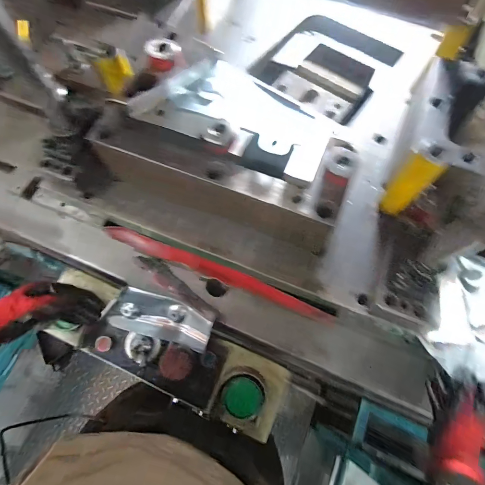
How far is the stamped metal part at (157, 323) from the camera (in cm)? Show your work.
Edge pixels: (109, 307), (209, 336)
Real size ≈ 19.8 cm
Apparent size = sqrt((209 - 109)^2 + (336 - 307)^2) = 104 px
Focal length ≈ 300 px
Depth = focal length * real size / apparent size = 300 * 19.8 / 104 = 57.1 cm
